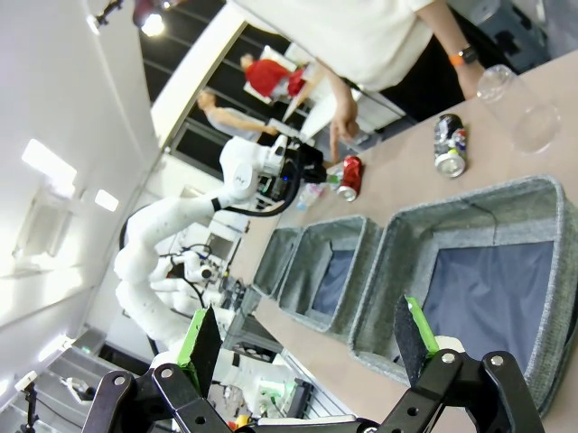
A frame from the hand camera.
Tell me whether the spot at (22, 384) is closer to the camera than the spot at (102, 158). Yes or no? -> Yes.
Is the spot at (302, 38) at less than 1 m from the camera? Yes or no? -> Yes.
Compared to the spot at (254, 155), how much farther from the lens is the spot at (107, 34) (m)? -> 1.23 m.
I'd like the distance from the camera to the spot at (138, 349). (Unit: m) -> 5.28 m.
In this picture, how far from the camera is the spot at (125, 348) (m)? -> 5.22 m.
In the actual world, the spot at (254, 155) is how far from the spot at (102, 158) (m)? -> 3.33 m.
